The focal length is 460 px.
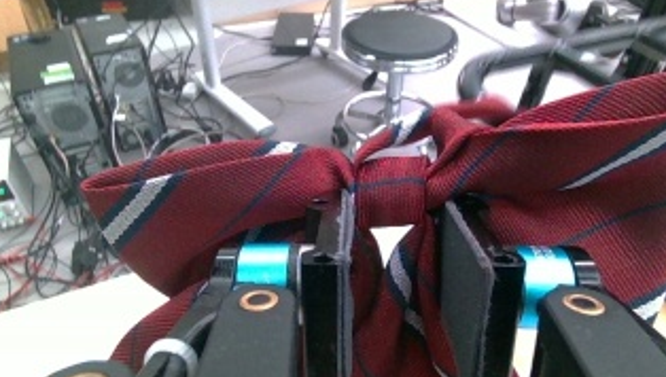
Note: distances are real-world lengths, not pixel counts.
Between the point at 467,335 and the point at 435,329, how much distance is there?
2.4 cm

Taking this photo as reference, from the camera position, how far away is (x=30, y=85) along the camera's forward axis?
1.142 m

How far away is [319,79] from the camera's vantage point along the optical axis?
1.964 meters

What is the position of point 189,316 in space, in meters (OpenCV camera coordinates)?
(-0.023, 0.021, 0.075)

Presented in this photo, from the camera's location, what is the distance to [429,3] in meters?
2.658

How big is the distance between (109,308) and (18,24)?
77.29 inches

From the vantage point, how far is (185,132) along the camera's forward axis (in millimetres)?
1583

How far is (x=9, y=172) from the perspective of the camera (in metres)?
1.224

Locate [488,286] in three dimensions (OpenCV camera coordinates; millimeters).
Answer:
(24, 15, 71)

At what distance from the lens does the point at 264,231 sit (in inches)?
3.79

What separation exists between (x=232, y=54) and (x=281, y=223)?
2182 millimetres

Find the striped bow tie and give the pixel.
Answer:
[575, 166]

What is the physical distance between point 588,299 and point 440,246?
36mm

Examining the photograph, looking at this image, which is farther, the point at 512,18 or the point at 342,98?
the point at 512,18

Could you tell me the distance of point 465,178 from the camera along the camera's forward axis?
0.093 meters

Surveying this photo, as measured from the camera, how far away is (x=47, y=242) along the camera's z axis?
3.997 feet

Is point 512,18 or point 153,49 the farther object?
point 512,18

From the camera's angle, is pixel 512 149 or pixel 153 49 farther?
pixel 153 49
